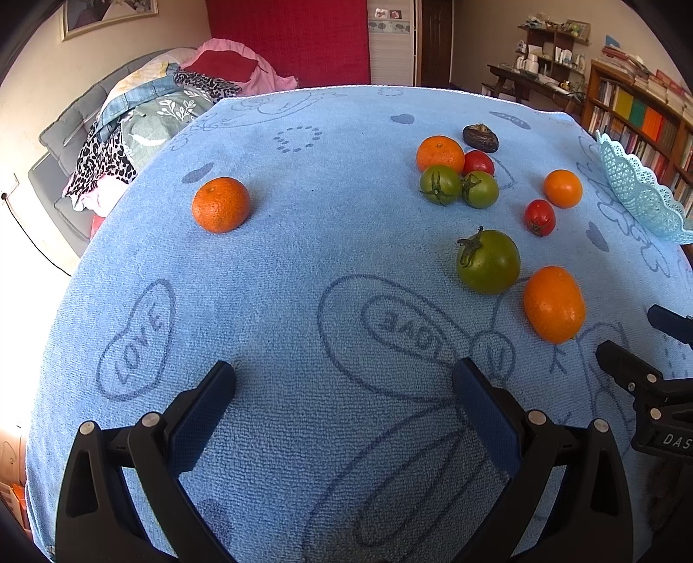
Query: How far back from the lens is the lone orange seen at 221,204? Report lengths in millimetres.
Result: 144 mm.
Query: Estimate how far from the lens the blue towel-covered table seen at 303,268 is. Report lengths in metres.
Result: 0.143 m.
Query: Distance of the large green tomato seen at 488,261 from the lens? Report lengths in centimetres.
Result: 11.3 cm.
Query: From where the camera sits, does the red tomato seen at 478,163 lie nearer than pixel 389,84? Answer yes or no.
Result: Yes.
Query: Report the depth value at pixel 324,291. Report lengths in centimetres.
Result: 13.5 cm.
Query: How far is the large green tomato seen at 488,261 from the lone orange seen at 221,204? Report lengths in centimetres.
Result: 15.1 cm.
